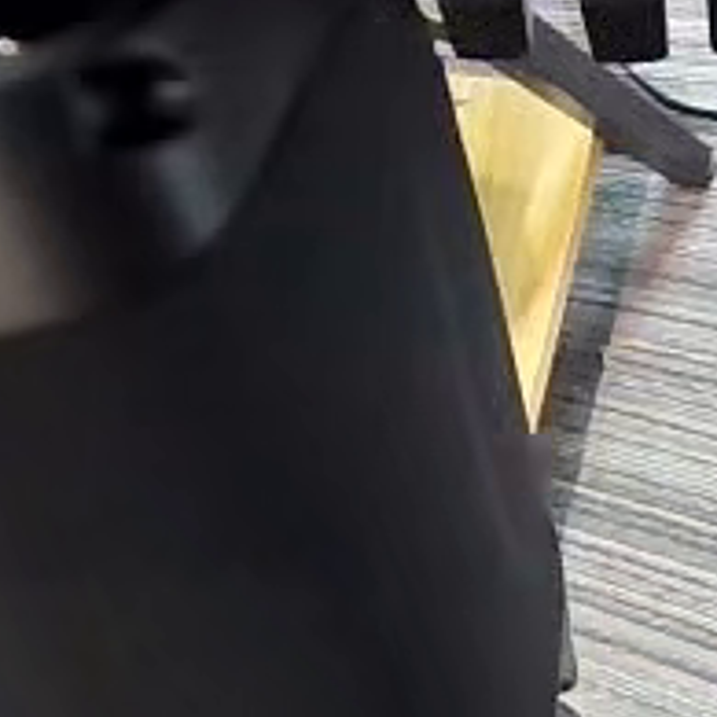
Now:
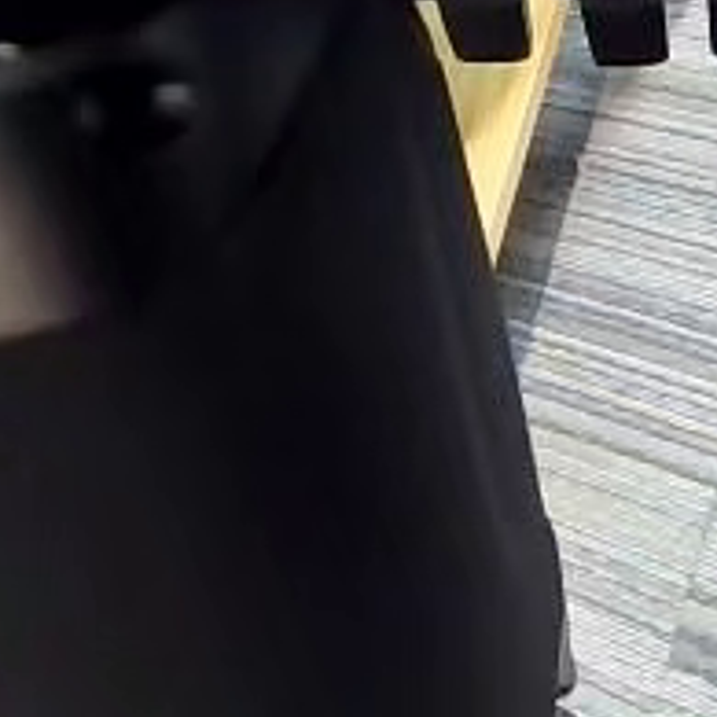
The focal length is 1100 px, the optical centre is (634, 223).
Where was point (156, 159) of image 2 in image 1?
on the gripper
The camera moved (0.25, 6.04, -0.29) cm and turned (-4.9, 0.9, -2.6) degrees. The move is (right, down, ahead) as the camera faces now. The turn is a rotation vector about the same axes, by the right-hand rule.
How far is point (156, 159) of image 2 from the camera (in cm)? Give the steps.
In image 1: it moves with the camera, so can't triangulate
Depth ≈ 4.3 cm
